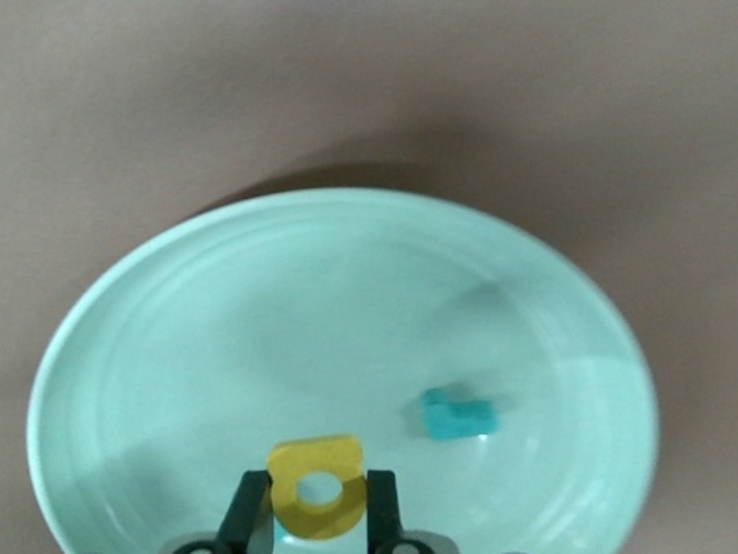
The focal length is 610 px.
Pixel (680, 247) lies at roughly 8 inches from the camera.
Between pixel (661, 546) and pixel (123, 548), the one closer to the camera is pixel (123, 548).
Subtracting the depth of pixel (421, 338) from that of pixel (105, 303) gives -1 inch.
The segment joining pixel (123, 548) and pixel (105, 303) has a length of 4 inches.
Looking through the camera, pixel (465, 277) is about 7 inches away.
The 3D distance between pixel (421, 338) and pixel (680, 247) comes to 3 inches.
